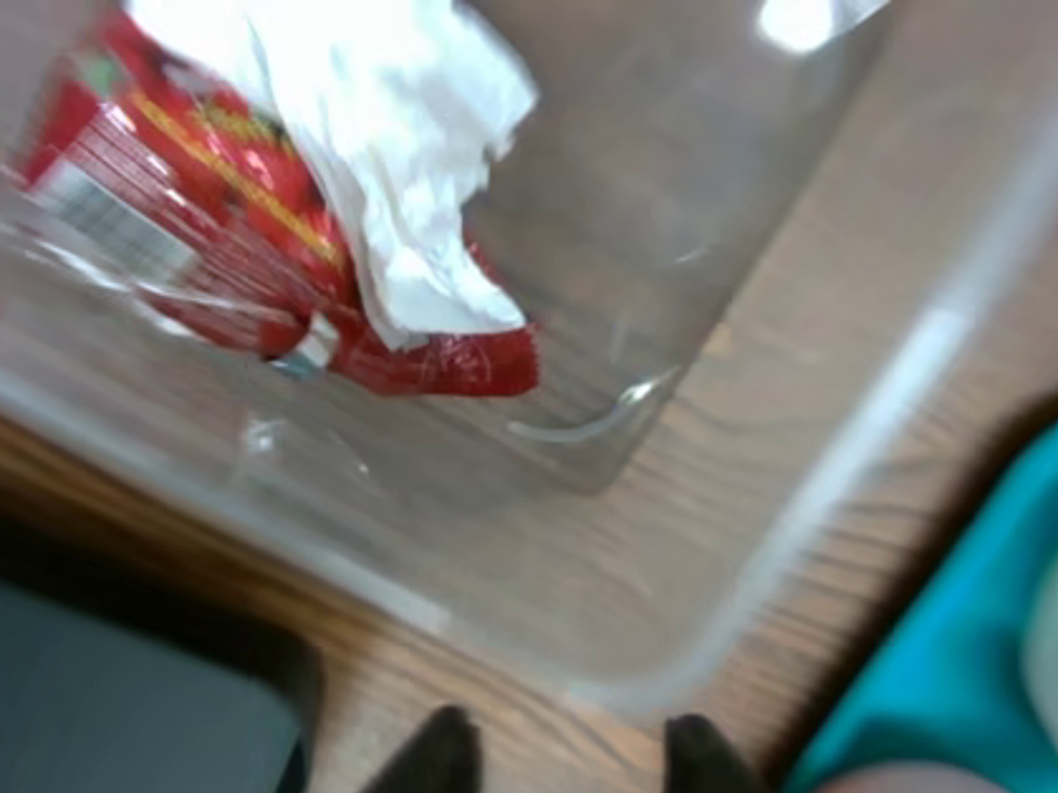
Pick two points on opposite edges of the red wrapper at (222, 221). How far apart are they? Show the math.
Real size ≈ 11.0 cm
Edges: (52, 82), (431, 392)
Size in pixels = √((431 − 52)² + (392 − 82)²) = 490 px
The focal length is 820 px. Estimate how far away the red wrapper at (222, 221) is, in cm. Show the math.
Depth = focal length × real size / size in pixels = 820 × 11.0 / 490 = 18.4 cm
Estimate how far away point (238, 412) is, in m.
0.238
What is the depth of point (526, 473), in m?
0.244
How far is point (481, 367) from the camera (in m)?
0.199
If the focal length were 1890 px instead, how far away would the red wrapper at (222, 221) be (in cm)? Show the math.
Depth = focal length × real size / size in pixels = 1890 × 11.0 / 490 = 42.4 cm
